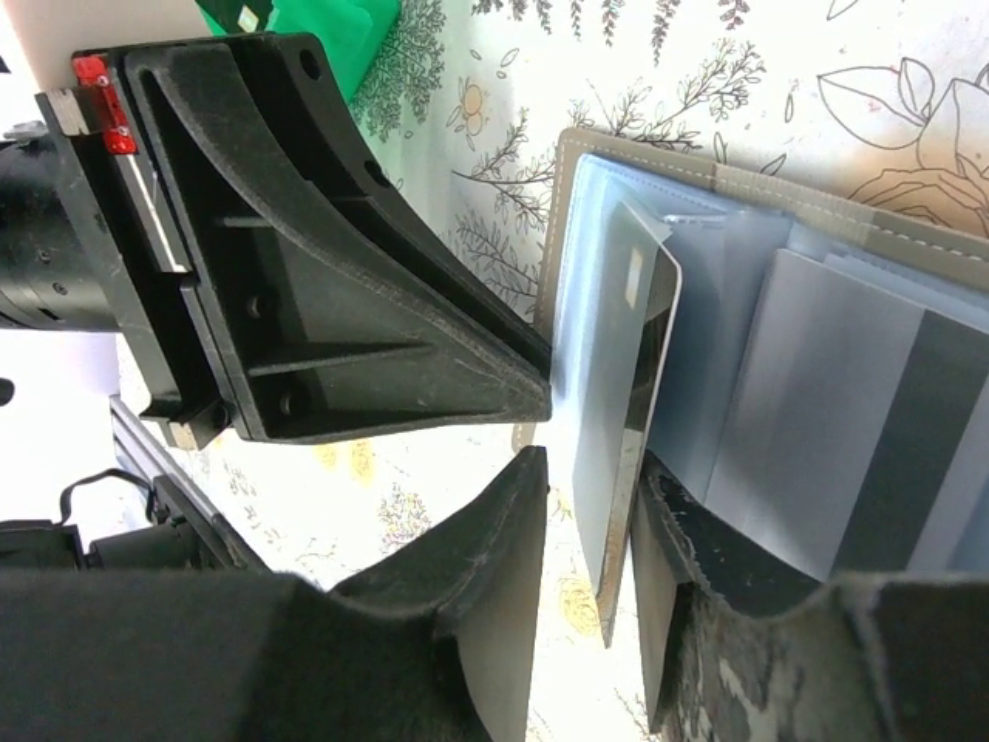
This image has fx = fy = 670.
- the thin credit card at (x=881, y=390) L/R: right
